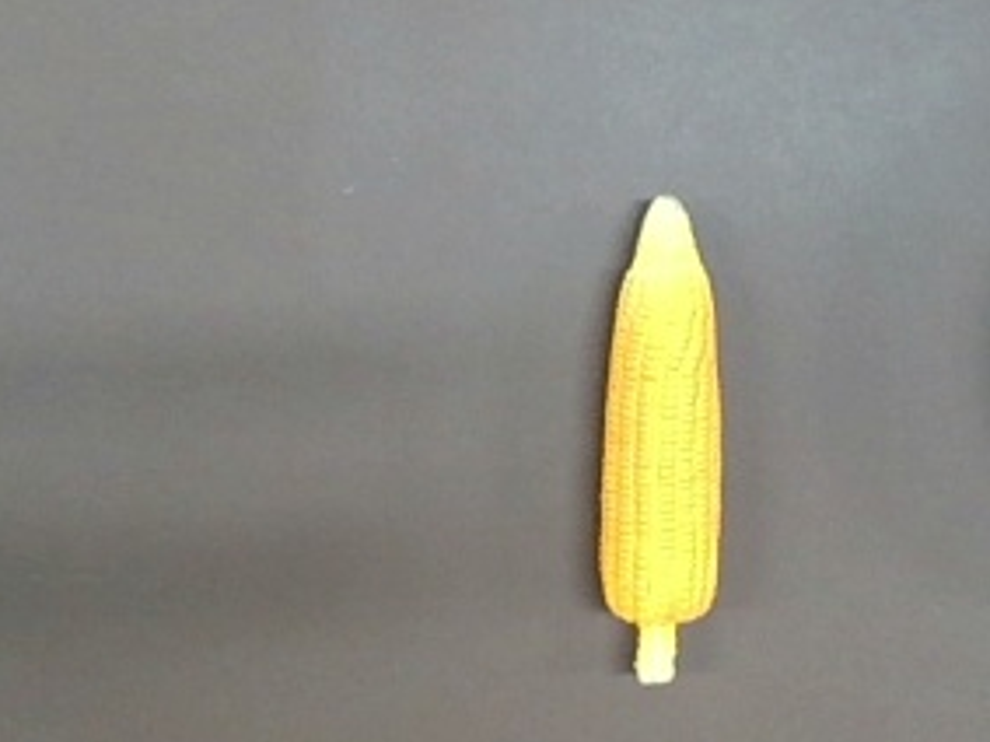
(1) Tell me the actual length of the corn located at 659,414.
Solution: 8.2 in
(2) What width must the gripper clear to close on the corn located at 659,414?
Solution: 1.8 in
